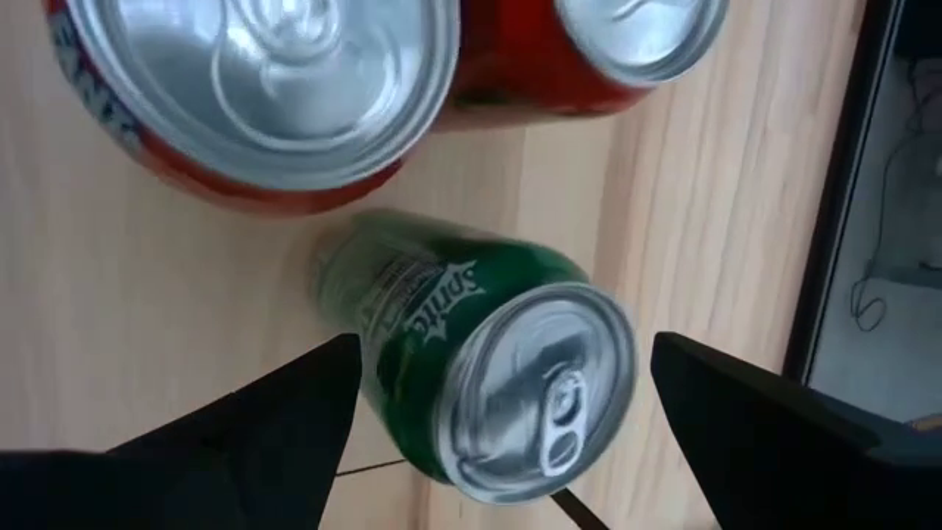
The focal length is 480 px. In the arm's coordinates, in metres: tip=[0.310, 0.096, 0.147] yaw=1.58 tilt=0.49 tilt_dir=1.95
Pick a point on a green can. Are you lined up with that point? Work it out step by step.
Green can: pixel (486, 374)
Going straight down, the gripper lands at: (514, 348)
Error right in the picture: about -0.012 m
Error up in the picture: about -0.001 m
Picture right, in the arm's axes = (cos(yaw), sin(yaw)) = (cos(1.58), sin(1.58)) = (-0.009, 1.000)
Picture up, in the arm's axes = (-sin(yaw), cos(yaw)) = (-1.000, -0.009)
Move = error right * picture right + error up * picture up = -0.012 * (-0.009, 1.000) + (-0.001) * (-1.000, -0.009) = (0.001, -0.012) m
New position = tip + move = (0.310, 0.096) + (0.001, -0.012) = (0.311, 0.084) m
Length of the move = sqrt(0.001^2 + (-0.012)^2) = 0.012 m
Lined up (within 0.02 m)? 0.012 < 0.02, so yes
